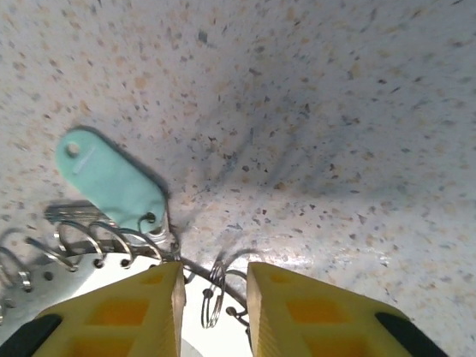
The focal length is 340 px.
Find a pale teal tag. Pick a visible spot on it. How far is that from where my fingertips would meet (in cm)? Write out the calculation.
Where the fingertips would meet: at (215, 279), depth ~ 9.3 cm
Pale teal tag: at (110, 177), depth ~ 12.6 cm
Ahead = object depth - fingertip depth = 12.6 - 9.3 = 3.3 cm
Right of the fingertips ~ -3.9 cm
Down from the fingertips ~ -2.6 cm
Distance = sqrt(ahead**2 + right**2 + down**2) = sqrt(3.3**2 + (-3.9)**2 + (-2.6)**2) = 5.7 cm
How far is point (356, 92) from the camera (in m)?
0.108
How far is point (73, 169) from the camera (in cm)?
12.9
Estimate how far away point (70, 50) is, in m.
0.121
